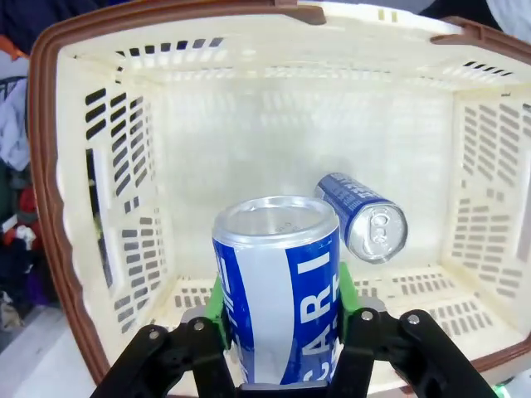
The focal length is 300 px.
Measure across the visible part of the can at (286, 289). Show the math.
True span ≈ 4.5 cm
Edge pixels: (224, 295), (337, 285)
Span in the image = √((337 − 224)² + (295 − 285)²) = 113 px
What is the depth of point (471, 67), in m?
0.182
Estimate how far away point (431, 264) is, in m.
0.366
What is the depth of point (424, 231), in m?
0.358
